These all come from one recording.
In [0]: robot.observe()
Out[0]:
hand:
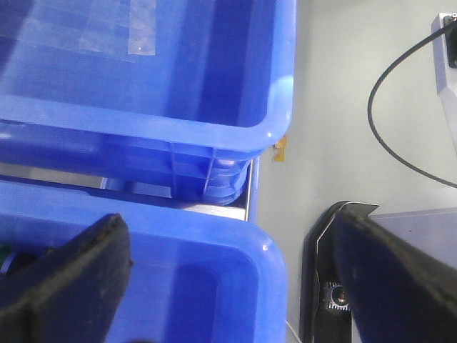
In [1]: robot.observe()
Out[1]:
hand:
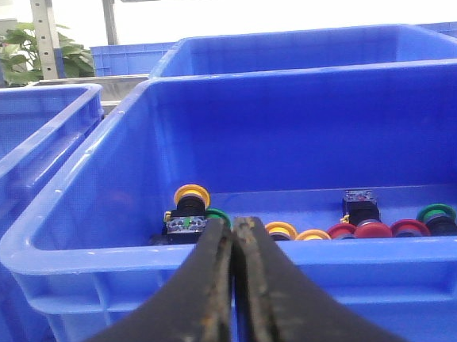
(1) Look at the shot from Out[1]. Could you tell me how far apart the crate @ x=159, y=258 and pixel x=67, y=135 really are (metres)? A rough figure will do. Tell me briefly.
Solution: About 0.22 metres.
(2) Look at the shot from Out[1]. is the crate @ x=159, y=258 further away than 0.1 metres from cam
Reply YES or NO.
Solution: YES
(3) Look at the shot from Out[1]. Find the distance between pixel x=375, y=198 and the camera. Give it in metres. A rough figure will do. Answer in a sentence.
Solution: Pixel x=375, y=198 sits about 0.44 metres away.
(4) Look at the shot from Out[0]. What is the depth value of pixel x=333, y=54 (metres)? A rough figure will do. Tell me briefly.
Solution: 1.40 metres or so.
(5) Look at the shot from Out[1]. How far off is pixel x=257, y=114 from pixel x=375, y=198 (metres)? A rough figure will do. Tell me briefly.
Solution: ~0.16 metres
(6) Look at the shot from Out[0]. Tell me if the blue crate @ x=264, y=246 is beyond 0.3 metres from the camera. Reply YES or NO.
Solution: NO
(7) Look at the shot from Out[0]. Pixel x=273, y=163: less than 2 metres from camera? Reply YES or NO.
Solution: YES
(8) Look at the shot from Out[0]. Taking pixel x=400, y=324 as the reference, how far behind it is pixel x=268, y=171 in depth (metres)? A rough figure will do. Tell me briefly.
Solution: Approximately 1.15 metres.
